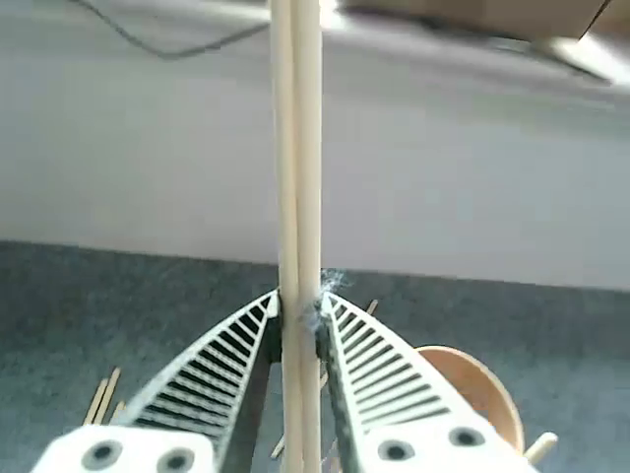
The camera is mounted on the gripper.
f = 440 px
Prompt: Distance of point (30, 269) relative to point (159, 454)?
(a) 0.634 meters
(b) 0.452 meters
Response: (b) 0.452 meters

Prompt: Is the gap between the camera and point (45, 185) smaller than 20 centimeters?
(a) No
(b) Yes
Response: (a) No

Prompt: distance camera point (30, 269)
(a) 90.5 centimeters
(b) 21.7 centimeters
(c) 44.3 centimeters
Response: (c) 44.3 centimeters

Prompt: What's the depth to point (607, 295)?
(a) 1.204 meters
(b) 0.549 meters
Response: (b) 0.549 meters

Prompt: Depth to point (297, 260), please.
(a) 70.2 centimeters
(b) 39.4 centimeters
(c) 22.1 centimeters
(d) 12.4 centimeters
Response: (d) 12.4 centimeters

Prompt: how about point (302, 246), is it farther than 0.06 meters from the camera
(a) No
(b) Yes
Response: (b) Yes

